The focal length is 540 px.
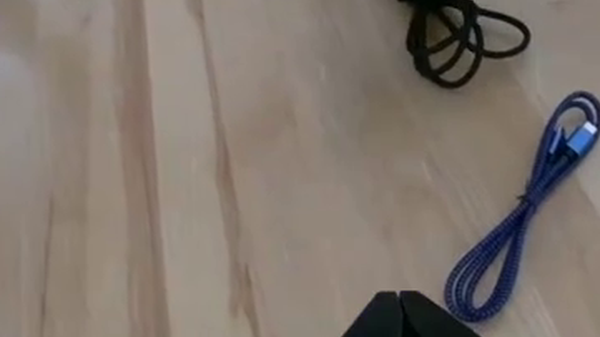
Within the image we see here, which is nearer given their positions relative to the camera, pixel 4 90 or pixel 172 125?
pixel 172 125

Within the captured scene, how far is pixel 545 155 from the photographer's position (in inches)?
11.21

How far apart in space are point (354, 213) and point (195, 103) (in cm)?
14.4

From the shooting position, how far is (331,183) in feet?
1.037

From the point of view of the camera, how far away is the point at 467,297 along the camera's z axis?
0.825ft

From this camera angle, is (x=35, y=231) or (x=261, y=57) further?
(x=261, y=57)

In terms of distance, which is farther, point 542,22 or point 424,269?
point 542,22

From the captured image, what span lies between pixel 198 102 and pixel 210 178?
0.067 m

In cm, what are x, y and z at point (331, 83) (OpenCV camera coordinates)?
(2.2, -5.5, 36.1)

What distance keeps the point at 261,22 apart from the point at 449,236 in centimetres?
22.2

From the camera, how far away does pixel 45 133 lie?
393 mm

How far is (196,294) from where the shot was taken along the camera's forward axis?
293 mm

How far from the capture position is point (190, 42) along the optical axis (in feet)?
1.365

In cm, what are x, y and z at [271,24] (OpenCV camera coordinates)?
(-1.9, -10.5, 40.9)

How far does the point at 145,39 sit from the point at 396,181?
236 mm

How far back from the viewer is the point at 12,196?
1.198ft

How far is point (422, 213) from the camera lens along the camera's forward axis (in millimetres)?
291

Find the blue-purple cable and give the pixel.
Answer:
(524, 221)
